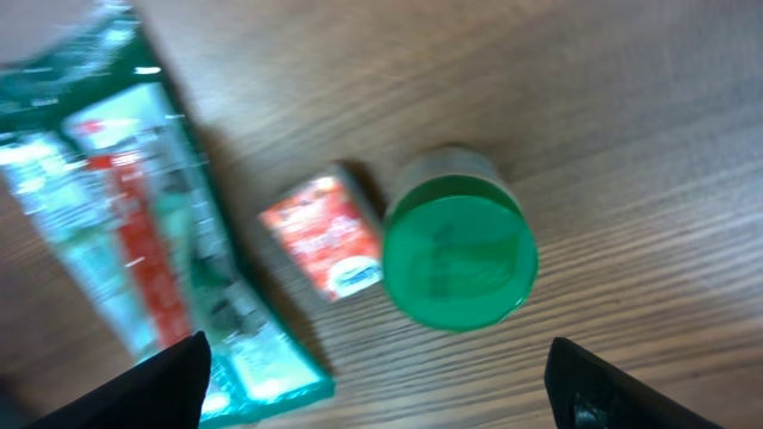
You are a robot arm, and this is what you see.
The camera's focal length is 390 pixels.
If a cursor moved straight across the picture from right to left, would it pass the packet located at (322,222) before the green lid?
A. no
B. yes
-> A
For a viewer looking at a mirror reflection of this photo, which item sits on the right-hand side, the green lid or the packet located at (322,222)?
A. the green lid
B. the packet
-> B
